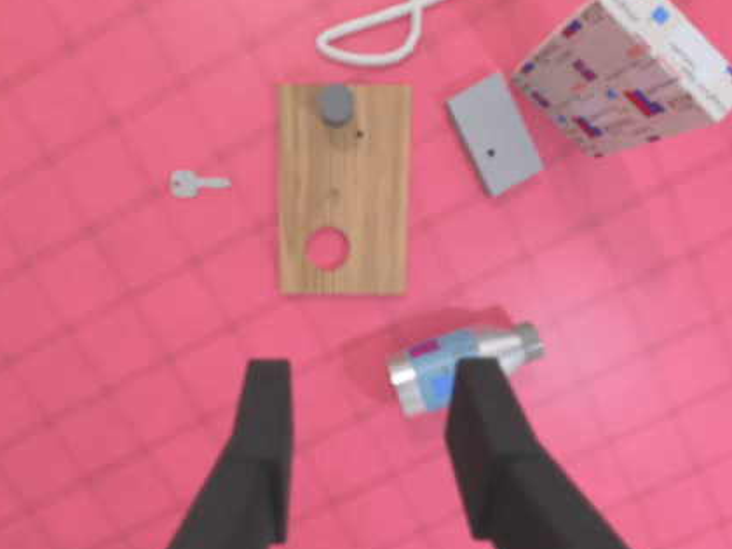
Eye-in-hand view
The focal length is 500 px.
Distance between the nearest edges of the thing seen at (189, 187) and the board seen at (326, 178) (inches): 1.4
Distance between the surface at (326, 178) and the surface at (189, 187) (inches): 4.0
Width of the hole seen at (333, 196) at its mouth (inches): 0.4
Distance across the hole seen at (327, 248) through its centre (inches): 1.3
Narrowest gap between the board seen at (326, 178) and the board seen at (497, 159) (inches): 1.0
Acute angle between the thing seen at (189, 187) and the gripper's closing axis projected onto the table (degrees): 0
